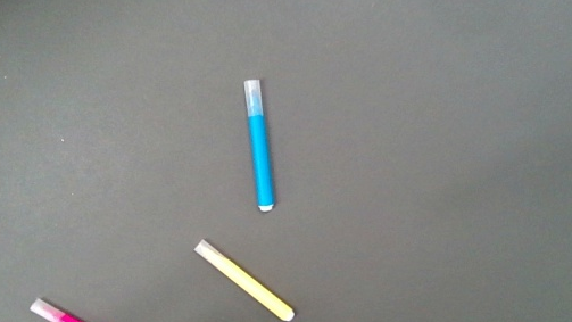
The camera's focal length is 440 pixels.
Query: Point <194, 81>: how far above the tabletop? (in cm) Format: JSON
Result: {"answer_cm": 0.0}
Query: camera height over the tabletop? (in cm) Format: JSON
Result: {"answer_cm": 46.1}
